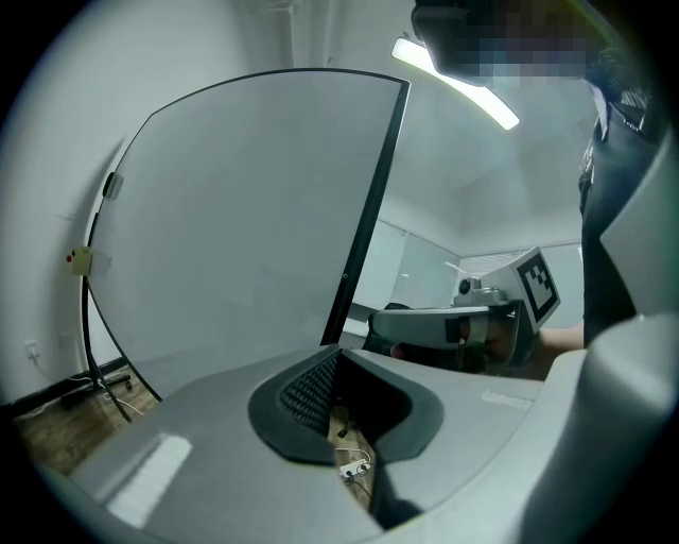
The surface at (368, 369) has a depth from the camera of 8 cm.
Between the surface at (450, 326) and the surface at (320, 395), the one closer to the camera is the surface at (320, 395).
The depth of the surface at (334, 358) is 10 cm.
